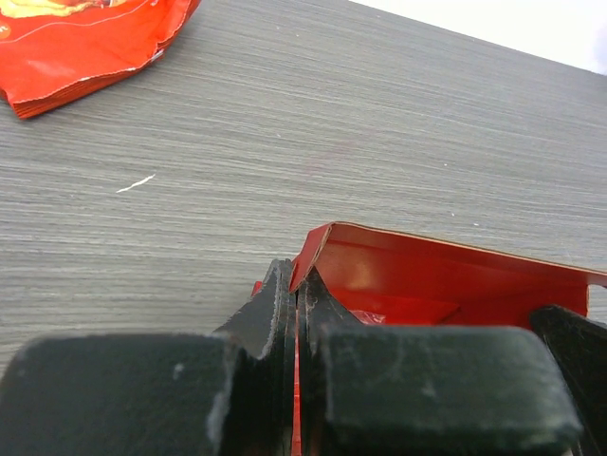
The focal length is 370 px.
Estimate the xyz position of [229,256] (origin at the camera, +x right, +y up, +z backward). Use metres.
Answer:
(-0.044, -0.016, -0.220)

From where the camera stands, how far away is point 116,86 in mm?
266

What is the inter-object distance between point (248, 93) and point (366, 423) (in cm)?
30.8

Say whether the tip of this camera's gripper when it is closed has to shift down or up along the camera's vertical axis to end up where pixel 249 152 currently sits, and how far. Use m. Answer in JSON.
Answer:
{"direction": "up", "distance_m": 0.074}

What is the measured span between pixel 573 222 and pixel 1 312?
0.431 meters

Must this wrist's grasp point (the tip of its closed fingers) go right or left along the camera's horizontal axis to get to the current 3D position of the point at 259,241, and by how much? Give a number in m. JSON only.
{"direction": "left", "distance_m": 0.025}

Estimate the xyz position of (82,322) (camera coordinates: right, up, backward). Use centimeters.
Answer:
(-10.7, -4.4, -17.8)

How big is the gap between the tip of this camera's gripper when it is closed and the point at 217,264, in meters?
0.081

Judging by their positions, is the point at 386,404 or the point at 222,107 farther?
the point at 222,107

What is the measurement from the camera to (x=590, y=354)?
0.141 m

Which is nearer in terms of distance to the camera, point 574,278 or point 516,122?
point 574,278

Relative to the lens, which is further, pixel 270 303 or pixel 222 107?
pixel 222 107

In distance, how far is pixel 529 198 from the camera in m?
0.345

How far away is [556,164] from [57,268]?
45.3cm

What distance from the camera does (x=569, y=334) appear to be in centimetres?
15.0

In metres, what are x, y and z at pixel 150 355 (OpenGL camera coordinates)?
(-0.014, -0.011, -0.033)

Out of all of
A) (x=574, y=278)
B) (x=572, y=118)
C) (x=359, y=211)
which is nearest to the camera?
(x=574, y=278)

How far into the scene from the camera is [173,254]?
8.29 inches

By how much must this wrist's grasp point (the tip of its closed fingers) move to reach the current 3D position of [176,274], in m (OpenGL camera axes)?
(-0.067, -0.006, -0.055)

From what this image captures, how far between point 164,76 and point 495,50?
45.6cm

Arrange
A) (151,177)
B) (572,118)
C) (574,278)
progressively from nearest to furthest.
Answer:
(574,278), (151,177), (572,118)

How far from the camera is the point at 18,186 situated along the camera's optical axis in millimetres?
204

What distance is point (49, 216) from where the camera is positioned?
201 mm

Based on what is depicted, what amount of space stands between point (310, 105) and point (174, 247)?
178 millimetres

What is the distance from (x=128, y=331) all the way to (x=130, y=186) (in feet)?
0.295

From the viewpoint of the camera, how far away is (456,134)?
36.7 cm

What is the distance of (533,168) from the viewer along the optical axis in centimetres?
37.5
